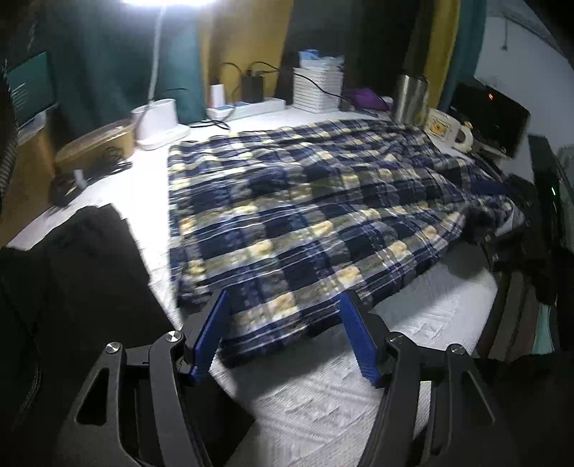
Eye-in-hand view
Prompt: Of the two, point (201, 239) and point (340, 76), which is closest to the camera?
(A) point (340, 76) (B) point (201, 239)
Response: (B)

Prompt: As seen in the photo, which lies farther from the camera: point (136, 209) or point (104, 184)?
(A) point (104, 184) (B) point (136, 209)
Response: (A)

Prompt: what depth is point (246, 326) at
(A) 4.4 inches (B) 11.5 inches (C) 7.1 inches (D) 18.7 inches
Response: (A)

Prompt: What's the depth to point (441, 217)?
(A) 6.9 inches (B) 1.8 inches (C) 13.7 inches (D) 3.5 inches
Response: (A)

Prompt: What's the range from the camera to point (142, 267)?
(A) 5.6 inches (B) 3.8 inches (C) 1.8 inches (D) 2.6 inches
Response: (A)

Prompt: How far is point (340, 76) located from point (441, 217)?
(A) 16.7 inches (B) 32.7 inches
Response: (A)

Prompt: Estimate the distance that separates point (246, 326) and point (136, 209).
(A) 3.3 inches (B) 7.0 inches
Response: (B)

